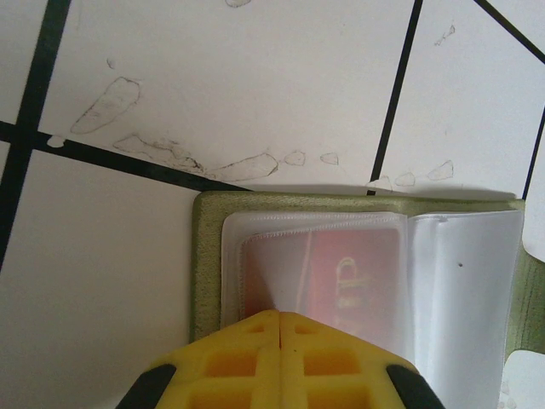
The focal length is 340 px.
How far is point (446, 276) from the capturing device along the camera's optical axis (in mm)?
135

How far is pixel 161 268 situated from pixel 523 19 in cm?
18.3

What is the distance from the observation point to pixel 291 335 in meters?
0.076

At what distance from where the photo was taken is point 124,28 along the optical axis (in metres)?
0.078

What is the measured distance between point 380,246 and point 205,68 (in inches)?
3.09

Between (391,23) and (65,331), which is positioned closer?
(65,331)

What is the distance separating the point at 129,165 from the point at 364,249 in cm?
7.6

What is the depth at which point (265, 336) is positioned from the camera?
7.5 centimetres

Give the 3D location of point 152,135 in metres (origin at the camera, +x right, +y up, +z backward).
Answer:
(-0.029, 0.017, -0.083)

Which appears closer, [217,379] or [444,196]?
[217,379]

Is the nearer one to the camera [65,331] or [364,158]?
[65,331]

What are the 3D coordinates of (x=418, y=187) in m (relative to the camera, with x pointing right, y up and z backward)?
(0.057, 0.007, -0.130)

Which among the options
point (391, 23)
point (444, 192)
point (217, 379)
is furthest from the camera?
point (444, 192)

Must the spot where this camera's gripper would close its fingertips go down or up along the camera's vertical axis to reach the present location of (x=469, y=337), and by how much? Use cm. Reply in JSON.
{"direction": "down", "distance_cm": 2.4}

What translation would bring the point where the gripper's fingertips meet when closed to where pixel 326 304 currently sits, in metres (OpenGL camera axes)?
(0.016, 0.003, -0.013)

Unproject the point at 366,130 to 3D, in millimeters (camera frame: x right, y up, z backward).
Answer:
(33, 26, -115)

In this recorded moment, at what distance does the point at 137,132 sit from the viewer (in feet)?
0.267

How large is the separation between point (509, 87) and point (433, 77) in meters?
0.051

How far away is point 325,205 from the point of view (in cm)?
10.8

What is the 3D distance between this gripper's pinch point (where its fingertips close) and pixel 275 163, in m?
0.047

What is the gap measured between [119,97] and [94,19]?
0.017m

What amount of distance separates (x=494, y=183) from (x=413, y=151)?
0.185ft

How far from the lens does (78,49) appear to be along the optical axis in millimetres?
74

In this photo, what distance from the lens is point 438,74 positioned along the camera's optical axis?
128mm

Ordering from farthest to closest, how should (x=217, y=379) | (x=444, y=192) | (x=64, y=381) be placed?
(x=444, y=192) > (x=64, y=381) > (x=217, y=379)

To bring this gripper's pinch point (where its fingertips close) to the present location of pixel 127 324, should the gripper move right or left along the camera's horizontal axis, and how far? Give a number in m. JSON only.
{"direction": "left", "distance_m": 0.038}

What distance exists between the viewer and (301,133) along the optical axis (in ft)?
0.337
